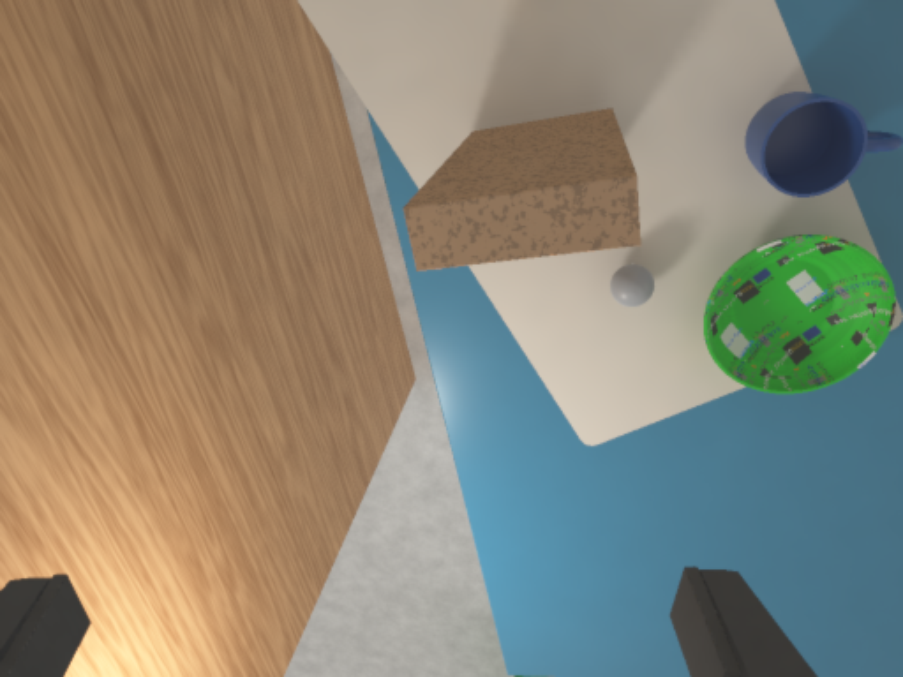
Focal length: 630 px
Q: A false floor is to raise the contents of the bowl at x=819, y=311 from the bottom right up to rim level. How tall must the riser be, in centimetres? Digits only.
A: 3.6
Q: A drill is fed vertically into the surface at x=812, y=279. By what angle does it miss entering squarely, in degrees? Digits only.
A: 0
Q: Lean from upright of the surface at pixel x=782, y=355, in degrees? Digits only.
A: 54
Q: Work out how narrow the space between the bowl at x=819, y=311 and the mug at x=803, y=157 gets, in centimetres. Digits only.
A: 3.8
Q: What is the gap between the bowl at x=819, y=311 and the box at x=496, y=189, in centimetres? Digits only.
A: 13.5
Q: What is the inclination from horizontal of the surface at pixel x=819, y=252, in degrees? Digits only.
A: 39
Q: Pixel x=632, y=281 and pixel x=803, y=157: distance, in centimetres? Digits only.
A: 17.0
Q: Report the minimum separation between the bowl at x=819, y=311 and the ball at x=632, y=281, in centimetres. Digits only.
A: 4.7
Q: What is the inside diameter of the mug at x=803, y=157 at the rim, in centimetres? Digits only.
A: 6.7
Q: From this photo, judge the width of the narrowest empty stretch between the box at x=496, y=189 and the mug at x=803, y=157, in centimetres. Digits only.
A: 10.4
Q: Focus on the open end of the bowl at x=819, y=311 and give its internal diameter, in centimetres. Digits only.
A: 14.7
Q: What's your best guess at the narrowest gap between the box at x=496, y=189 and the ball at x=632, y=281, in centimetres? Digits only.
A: 10.0
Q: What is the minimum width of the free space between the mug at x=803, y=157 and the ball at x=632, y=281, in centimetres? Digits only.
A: 11.9
